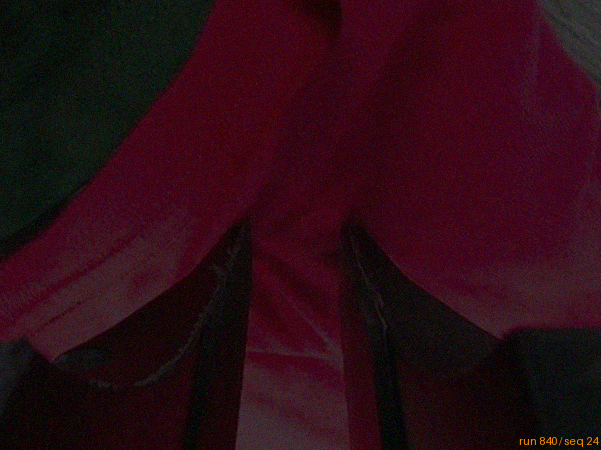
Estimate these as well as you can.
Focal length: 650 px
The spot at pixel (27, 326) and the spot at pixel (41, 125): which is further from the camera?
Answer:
spot at pixel (27, 326)
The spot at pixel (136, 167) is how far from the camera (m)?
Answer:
0.140
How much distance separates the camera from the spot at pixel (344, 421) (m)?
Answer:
0.175
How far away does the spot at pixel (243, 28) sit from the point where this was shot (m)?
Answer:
0.127
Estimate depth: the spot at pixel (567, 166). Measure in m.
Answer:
0.133
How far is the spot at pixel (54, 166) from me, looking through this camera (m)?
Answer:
0.141
